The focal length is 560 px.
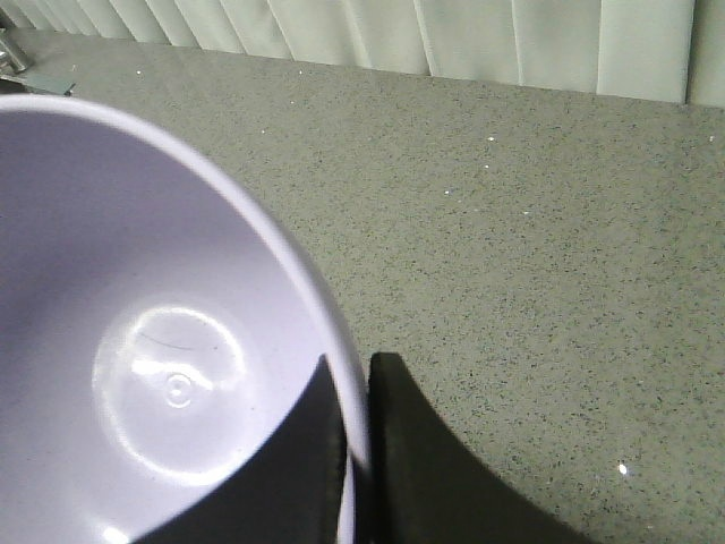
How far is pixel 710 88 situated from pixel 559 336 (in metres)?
0.336

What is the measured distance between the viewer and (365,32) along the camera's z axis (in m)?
0.818

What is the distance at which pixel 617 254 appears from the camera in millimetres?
522

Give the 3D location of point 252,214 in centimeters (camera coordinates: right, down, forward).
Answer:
(-2.1, -0.7, 10.6)

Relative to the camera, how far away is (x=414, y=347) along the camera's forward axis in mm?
524

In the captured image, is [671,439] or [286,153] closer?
[671,439]

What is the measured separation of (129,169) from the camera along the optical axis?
5.15 inches

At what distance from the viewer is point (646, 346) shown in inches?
18.01

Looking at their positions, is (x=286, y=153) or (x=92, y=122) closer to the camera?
(x=92, y=122)

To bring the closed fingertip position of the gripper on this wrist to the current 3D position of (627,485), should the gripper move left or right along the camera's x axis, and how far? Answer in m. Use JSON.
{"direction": "right", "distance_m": 0.185}

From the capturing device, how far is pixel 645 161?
0.582m

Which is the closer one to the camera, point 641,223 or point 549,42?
point 641,223

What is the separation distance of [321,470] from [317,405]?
0.019m

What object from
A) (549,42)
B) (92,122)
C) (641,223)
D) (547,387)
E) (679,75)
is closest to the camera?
(92,122)

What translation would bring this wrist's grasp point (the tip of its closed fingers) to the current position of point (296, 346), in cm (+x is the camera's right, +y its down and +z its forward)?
(-1.7, -0.7, 2.0)

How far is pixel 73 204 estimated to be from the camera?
0.141 meters

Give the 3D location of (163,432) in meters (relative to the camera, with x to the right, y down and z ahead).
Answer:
(-0.056, 0.051, 0.160)

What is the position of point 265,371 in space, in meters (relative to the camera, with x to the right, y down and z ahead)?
(-0.026, 0.031, 0.151)

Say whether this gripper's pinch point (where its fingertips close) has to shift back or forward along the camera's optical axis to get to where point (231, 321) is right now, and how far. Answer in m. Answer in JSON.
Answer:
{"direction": "forward", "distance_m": 0.034}

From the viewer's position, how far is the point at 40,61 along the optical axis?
133.6 cm

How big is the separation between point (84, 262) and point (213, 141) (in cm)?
75.3

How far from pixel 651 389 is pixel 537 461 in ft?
0.344

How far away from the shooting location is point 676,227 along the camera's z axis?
1.710 feet

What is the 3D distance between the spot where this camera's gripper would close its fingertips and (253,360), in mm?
44

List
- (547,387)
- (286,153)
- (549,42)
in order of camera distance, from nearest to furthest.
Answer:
(547,387), (549,42), (286,153)

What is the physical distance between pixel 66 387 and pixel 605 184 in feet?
1.792
